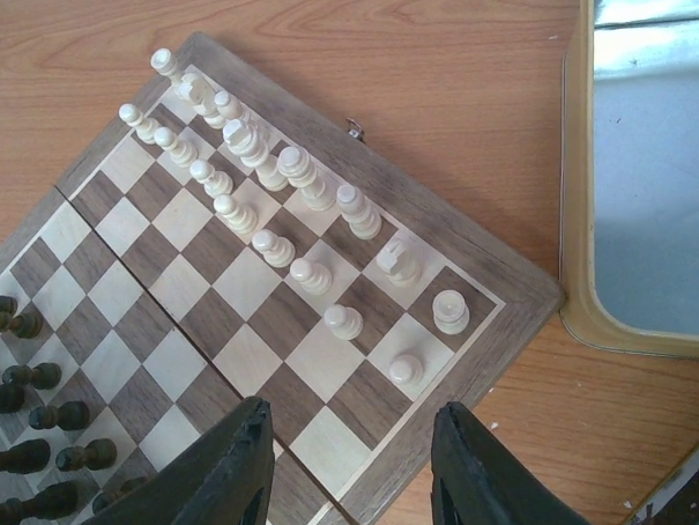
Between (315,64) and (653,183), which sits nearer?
(653,183)

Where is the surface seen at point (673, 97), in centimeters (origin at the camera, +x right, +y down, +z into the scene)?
(17.3, -8.8, 23.8)

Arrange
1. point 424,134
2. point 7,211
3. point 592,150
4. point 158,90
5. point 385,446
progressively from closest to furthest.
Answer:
point 592,150, point 385,446, point 424,134, point 158,90, point 7,211

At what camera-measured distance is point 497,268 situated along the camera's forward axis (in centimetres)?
21.5

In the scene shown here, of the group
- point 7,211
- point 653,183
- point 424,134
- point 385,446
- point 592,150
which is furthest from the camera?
point 7,211

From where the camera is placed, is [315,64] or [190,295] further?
[315,64]

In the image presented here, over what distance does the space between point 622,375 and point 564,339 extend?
0.030 metres

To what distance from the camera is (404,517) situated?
22.0cm

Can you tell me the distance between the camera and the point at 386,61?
29.2 cm

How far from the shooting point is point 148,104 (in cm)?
30.0

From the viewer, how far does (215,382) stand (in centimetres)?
23.6

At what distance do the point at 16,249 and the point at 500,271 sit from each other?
303mm

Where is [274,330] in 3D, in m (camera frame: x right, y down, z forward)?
(-0.039, 0.035, 0.236)

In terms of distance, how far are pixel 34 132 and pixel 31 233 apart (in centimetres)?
11.3

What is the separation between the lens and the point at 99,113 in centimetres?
34.5

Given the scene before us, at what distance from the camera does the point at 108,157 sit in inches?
11.67

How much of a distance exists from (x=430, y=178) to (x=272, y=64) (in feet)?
0.474

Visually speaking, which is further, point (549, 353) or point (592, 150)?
point (549, 353)

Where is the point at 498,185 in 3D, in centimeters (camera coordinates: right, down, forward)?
(8.3, -4.3, 25.2)

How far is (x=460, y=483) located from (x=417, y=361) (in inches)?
5.53

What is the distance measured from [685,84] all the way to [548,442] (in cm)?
20.1

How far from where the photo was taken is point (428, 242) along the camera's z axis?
0.746ft

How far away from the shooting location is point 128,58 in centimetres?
35.3
